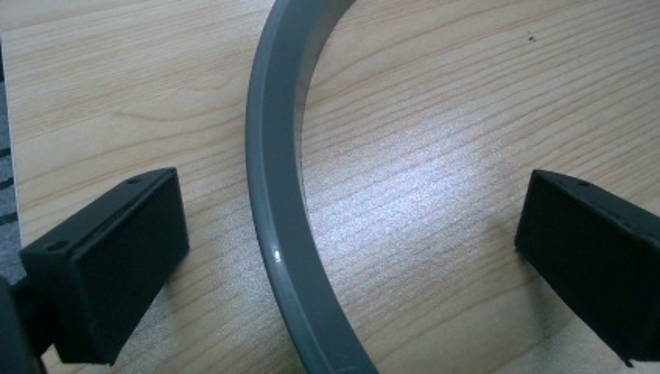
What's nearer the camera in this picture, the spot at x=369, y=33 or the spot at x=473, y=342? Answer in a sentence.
Checking the spot at x=369, y=33 against the spot at x=473, y=342, the one with less depth is the spot at x=473, y=342.
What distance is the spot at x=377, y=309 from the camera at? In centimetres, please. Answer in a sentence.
Relative to the camera, the spot at x=377, y=309 sits at a depth of 8.9 cm.
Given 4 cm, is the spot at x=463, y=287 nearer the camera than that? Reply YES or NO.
NO
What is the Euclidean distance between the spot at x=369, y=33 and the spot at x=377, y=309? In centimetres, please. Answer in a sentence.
The segment joining the spot at x=369, y=33 and the spot at x=377, y=309 has a length of 9.8 cm.
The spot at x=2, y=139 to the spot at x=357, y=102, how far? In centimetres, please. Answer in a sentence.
The vector from the spot at x=2, y=139 to the spot at x=357, y=102 has a length of 12.8 cm.
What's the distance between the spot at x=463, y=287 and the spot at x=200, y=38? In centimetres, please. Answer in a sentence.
The distance separating the spot at x=463, y=287 and the spot at x=200, y=38 is roughly 12.3 cm.
